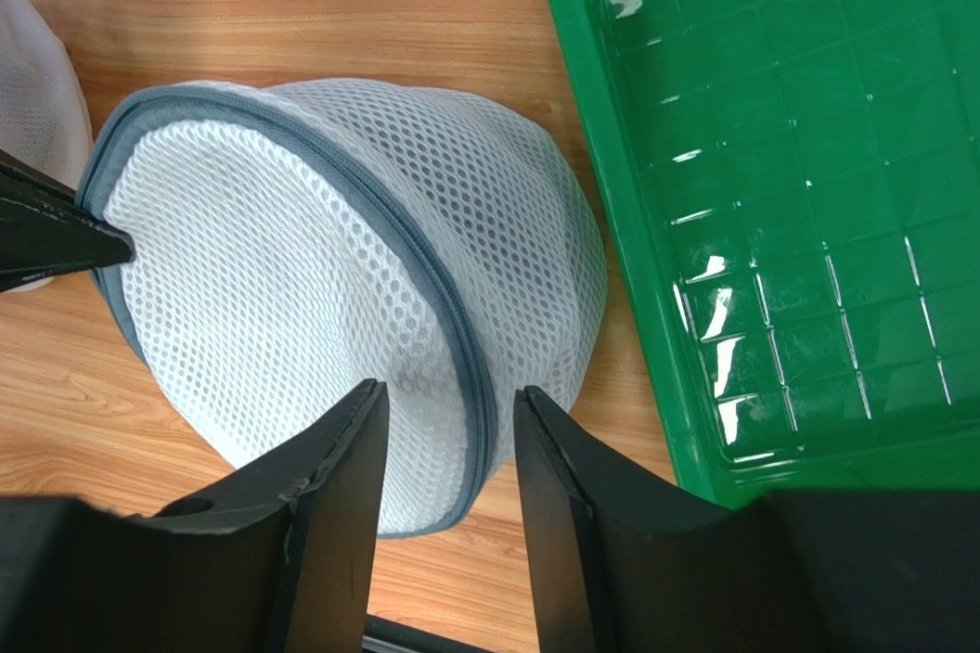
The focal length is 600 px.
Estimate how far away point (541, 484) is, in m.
0.097
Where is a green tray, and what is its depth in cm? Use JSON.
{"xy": [818, 124], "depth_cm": 23.5}
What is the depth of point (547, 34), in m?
0.263
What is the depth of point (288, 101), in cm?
15.3
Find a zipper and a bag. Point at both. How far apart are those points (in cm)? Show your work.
Zipper: pixel (166, 96), depth ≈ 16.0 cm
Bag: pixel (352, 212), depth ≈ 15.0 cm
Difference across the image ≈ 6.2 cm
Depth difference = 16.0 − 15.0 = 1.0 cm
Straight-line distance = √(difference across the image² + depth difference²) = √(6.2² + 1.0²) = 6.3 cm
